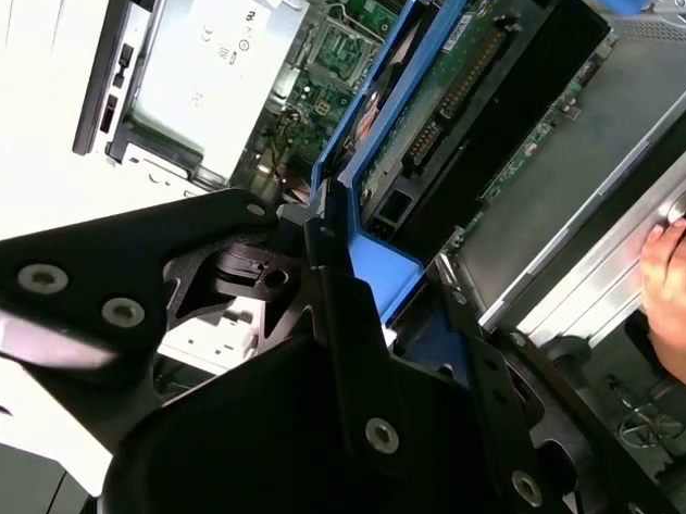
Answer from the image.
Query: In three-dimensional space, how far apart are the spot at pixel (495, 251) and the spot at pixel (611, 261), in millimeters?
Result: Approx. 217mm.
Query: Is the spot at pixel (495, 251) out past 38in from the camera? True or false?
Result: False.
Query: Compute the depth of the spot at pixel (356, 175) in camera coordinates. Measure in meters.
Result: Approx. 0.159m.
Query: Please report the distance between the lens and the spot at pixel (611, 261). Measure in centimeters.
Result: Approx. 52.6cm.
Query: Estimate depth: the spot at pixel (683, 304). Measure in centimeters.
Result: Approx. 47.7cm.
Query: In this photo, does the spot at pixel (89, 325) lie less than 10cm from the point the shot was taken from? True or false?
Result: True.
